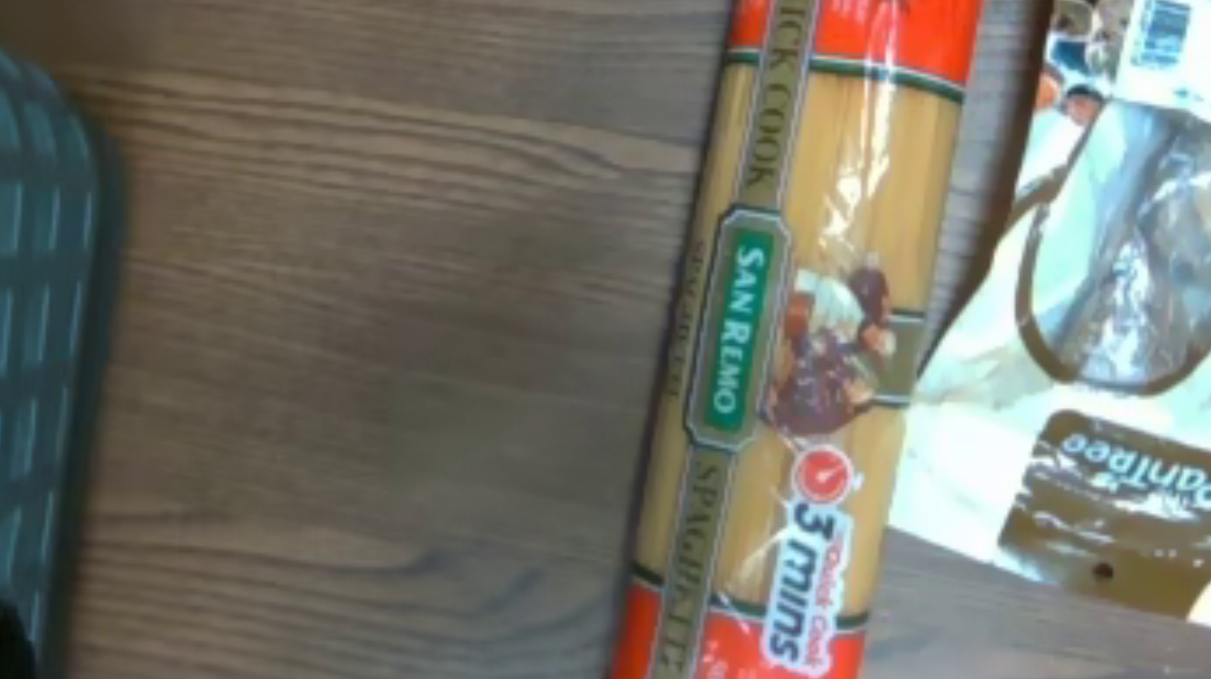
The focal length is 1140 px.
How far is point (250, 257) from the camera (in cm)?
42.7
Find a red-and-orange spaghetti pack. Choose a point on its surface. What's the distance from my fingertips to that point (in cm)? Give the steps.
Where the fingertips would meet: pixel (608, 668), depth ≈ 9.5 cm
Red-and-orange spaghetti pack: pixel (796, 344), depth ≈ 36.9 cm
Ahead = object depth − fingertip depth = 36.9 − 9.5 = 27.4 cm
Right of the fingertips ≈ 5.8 cm
Down from the fingertips ≈ -0.8 cm
Straight-line distance = √(ahead² + right² + down²) = √(27.4² + 5.8² + (-0.8)²) = 28.0 cm
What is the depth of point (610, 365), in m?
0.414
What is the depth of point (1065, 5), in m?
0.370
